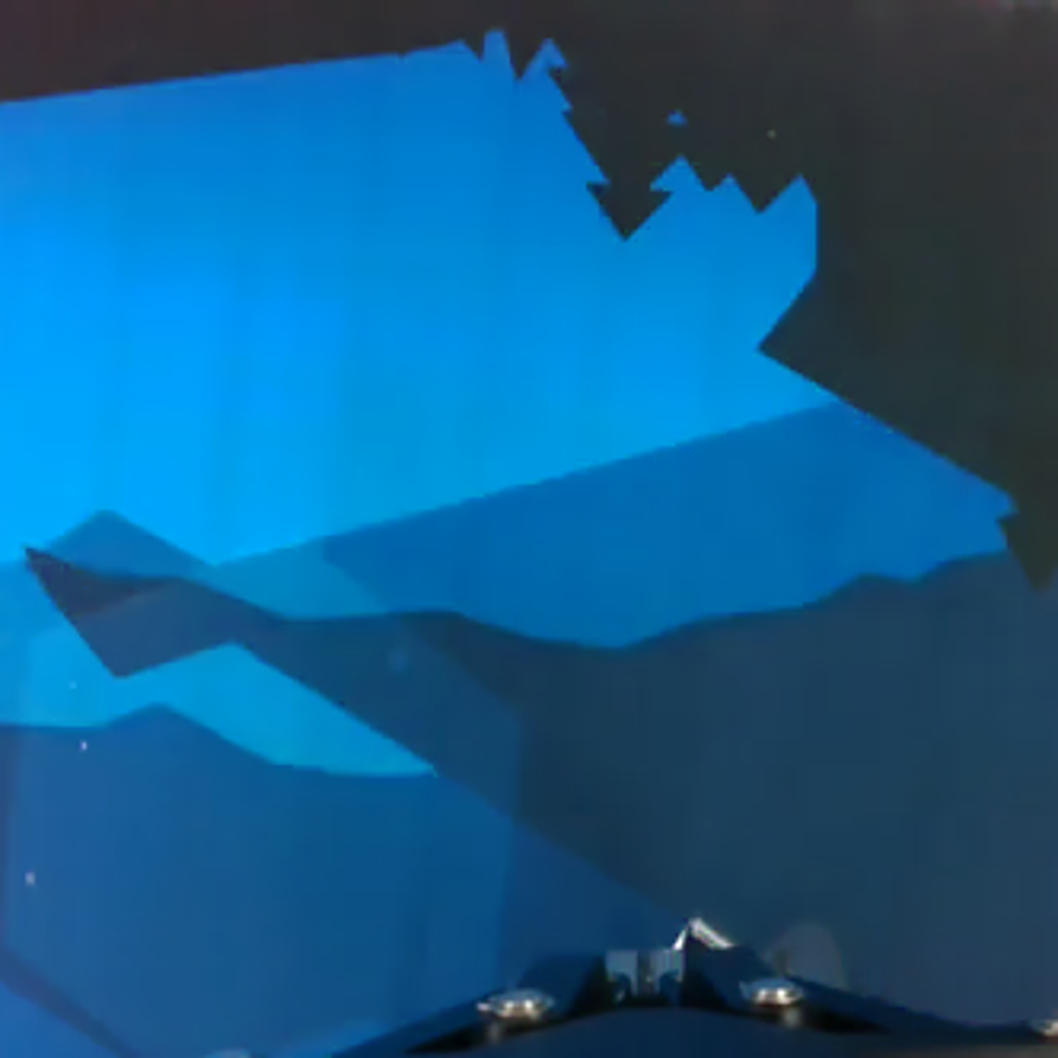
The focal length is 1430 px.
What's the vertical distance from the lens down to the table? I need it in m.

0.471 m

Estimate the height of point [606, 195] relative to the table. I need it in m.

0.000 m

